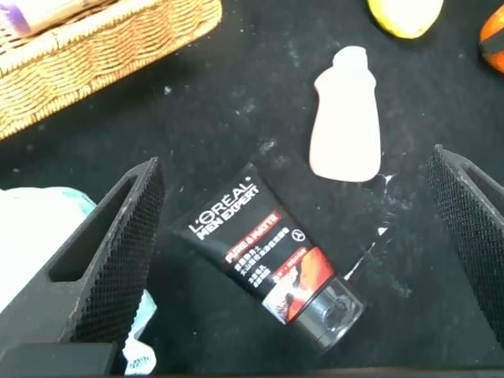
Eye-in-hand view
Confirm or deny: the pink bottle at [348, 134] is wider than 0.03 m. Yes
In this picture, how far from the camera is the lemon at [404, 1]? I'd estimate 0.311 m.
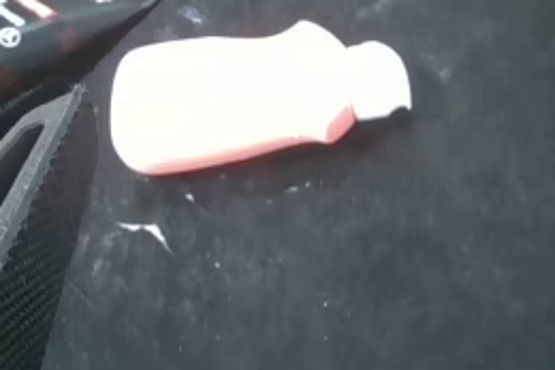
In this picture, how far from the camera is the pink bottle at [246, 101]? I'd estimate 0.264 m.
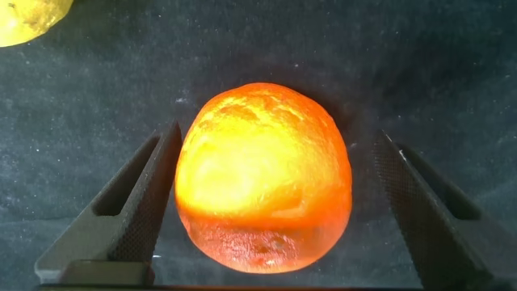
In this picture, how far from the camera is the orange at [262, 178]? I'd estimate 0.078 m.
